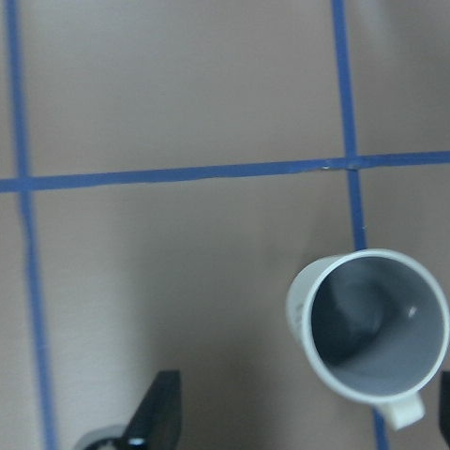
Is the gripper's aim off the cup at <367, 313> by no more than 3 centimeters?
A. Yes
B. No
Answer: B.
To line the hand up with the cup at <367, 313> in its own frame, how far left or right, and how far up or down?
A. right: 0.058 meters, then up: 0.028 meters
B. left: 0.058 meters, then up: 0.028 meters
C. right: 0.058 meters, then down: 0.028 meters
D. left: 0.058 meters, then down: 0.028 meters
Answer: C.
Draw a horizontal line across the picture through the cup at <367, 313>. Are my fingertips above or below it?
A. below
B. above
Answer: A.
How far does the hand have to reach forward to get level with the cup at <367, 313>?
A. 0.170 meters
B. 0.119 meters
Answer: A.
